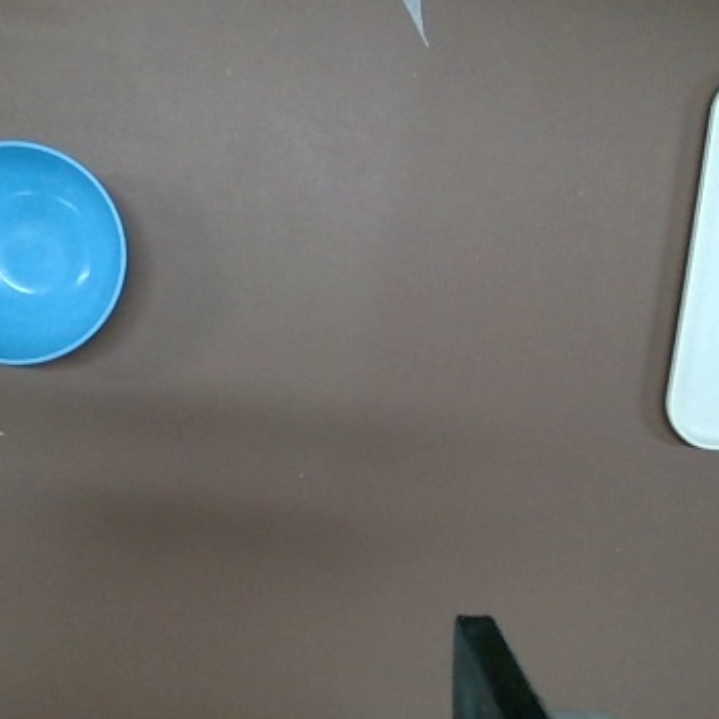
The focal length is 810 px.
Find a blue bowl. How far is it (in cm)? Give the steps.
Location: (11, 228)
Endpoints: (14, 141), (14, 363)
Apparent size = 363 - 141 = 222 px
Real size: about 13.5 cm
Depth = focal length * real size / apparent size = 810 * 13.5 / 222 = 49.3 cm
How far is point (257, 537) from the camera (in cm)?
55.7
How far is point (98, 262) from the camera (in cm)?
51.7
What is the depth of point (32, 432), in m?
0.544
